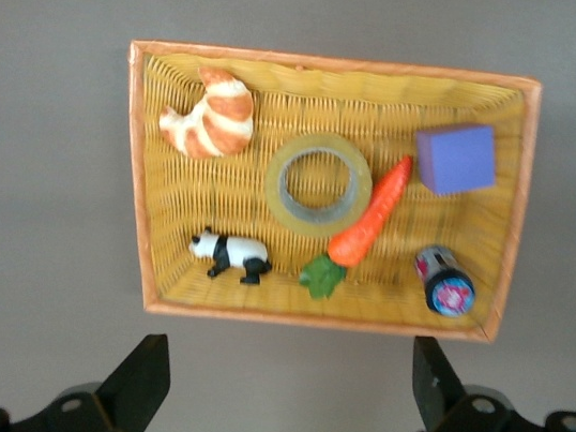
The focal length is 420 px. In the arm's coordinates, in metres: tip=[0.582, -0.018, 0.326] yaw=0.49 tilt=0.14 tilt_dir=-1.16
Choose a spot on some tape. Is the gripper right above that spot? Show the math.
Tape: at (324, 221)
Spot straight below the gripper: (311, 194)
Offset right in the image ~ 0.016 m
Offset up in the image ~ -0.022 m
Image right, in the arm's axes = (cos(yaw), sin(yaw)) = (cos(0.49), sin(0.49)) = (0.882, 0.471)
Image up, in the arm's axes = (-sin(yaw), cos(yaw)) = (-0.471, 0.882)
Move = offset right * image right + offset up * image up = 0.016 * (0.882, 0.471) + (-0.022) * (-0.471, 0.882) = (0.024, -0.012) m
Target = tip + move = (0.582, -0.018) + (0.024, -0.012) = (0.606, -0.030) m
Length of the move = sqrt(0.024**2 + (-0.012)**2) = 0.027 m
Lined up (within 0.02 m)? 0.027 >= 0.02, so no
